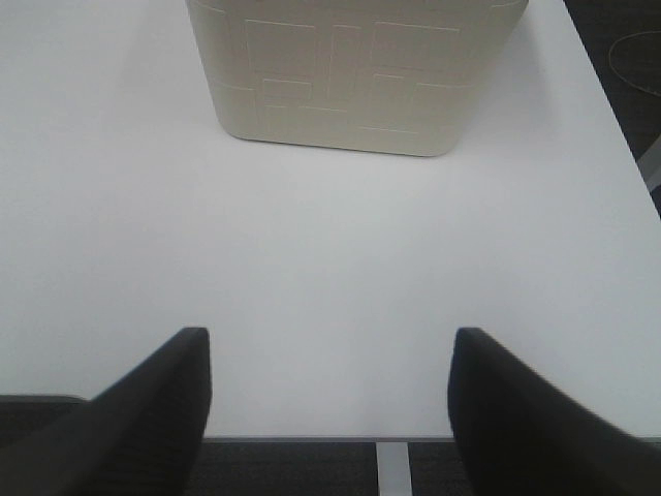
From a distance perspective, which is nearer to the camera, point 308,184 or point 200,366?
point 200,366

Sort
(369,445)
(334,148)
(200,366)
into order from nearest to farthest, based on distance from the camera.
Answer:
1. (200,366)
2. (369,445)
3. (334,148)

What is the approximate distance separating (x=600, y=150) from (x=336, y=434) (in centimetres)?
35.0

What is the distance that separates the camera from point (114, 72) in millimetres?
499

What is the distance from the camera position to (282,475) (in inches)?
12.69

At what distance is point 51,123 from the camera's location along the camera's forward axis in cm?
46.0

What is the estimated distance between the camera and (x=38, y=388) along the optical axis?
0.339 metres

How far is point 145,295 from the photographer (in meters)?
0.377

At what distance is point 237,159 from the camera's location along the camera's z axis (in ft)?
1.477

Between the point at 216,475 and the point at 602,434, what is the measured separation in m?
0.292

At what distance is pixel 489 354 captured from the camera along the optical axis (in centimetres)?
10.2

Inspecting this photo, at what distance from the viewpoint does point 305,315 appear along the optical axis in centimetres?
37.5

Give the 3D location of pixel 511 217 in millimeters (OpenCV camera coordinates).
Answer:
(151, -11, 432)

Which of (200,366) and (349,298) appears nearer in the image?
(200,366)

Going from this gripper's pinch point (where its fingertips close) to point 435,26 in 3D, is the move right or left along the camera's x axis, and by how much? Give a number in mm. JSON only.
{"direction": "right", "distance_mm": 67}

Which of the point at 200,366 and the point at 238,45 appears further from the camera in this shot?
the point at 238,45

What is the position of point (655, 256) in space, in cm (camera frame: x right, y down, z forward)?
(26.0, 2.1, 41.9)

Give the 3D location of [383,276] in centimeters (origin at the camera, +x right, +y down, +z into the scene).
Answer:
(4.1, 3.5, 39.6)

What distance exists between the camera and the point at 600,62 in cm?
181.6

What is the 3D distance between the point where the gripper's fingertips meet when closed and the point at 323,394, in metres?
0.239

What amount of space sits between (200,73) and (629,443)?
19.61 inches

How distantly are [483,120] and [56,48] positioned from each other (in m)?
0.423

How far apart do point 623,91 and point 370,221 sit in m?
1.679

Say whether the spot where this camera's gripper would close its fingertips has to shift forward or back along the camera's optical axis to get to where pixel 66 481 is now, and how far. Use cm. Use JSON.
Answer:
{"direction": "back", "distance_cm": 5.9}

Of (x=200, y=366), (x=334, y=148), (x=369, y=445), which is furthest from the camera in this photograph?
(x=334, y=148)

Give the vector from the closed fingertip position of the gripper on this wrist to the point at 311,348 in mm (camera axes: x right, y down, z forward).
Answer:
(-14, 52, 242)
